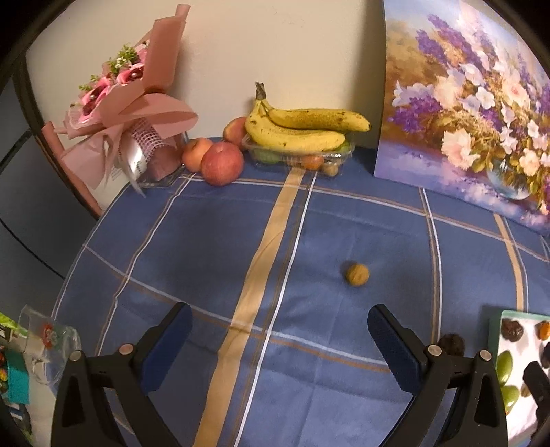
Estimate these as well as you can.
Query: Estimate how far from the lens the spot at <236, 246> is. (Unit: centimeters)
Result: Roughly 27.4cm.
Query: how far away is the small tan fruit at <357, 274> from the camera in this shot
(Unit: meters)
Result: Somewhere near 0.218m.
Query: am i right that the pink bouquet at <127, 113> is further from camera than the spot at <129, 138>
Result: No
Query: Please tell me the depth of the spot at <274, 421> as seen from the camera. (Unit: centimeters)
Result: I'd estimate 15.3cm.
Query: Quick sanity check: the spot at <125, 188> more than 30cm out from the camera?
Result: Yes
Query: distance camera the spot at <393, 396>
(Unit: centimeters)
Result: The spot at <393, 396> sits about 15.1cm away.
